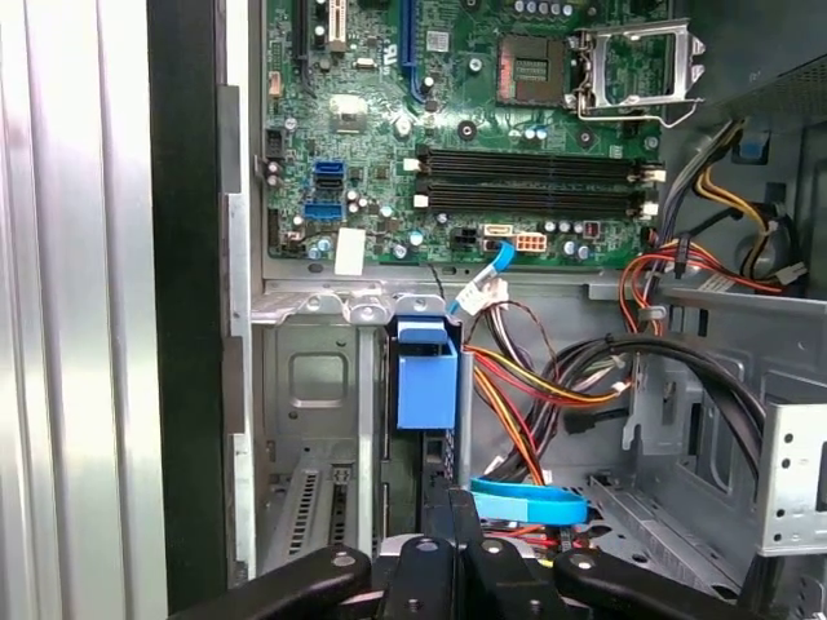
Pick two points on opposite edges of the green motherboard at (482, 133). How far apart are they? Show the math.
Real span ~ 24.3 cm
Opposite edges: (266, 133), (658, 133)
Span in the image = 658 - 266 = 392 px
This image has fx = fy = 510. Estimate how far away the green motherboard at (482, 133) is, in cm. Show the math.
Distance = focal length * real span / span in the image = 510 * 24.3 / 392 = 31.6 cm
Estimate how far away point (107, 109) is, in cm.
14.4
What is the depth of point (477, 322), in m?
0.331
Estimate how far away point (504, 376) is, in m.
0.276
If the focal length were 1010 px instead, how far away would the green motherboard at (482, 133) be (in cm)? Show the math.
Distance = focal length * real span / span in the image = 1010 * 24.3 / 392 = 62.6 cm
